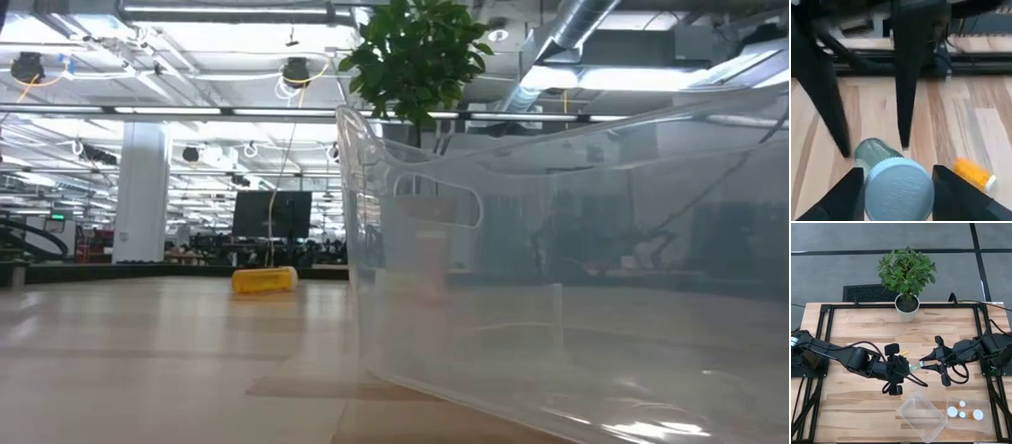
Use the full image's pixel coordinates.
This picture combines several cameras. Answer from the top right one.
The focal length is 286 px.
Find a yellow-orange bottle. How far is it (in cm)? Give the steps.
Pixel: (976, 173)
Opposite edges: (955, 160), (993, 186)
Apparent size = √((993 - 955)² + (186 - 160)²) = 46 px
Real size ≈ 6.9 cm
Distance = focal length × real size / apparent size = 286 × 6.9 / 46 = 42.9 cm
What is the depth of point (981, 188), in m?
0.438
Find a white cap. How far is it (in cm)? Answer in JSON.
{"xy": [900, 194], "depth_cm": 9.5}
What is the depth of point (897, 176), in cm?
9.4
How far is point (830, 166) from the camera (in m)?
0.493
